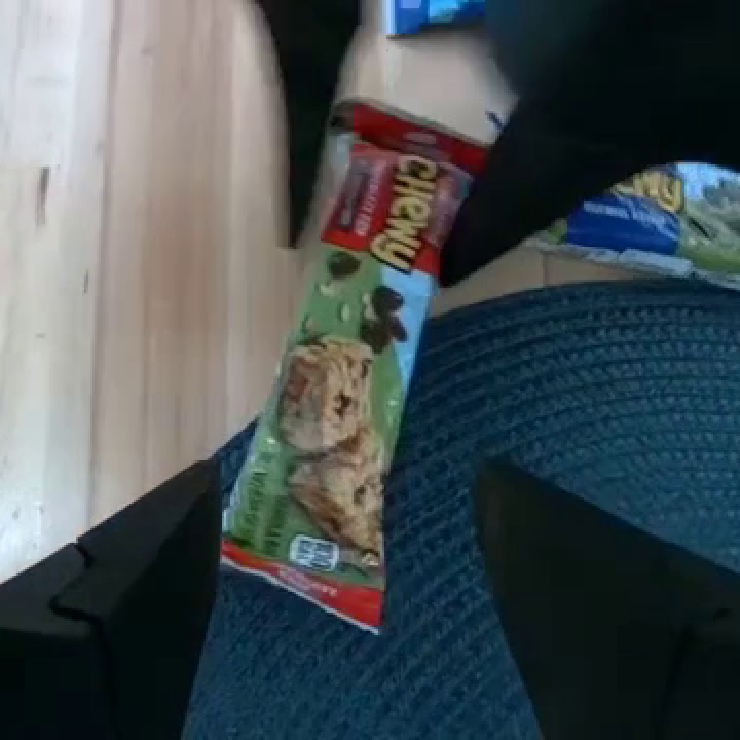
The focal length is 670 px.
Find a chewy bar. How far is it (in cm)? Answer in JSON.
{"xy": [303, 514], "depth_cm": 14.5}
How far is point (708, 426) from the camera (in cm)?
17.6
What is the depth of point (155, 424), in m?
0.165
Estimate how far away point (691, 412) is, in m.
0.177
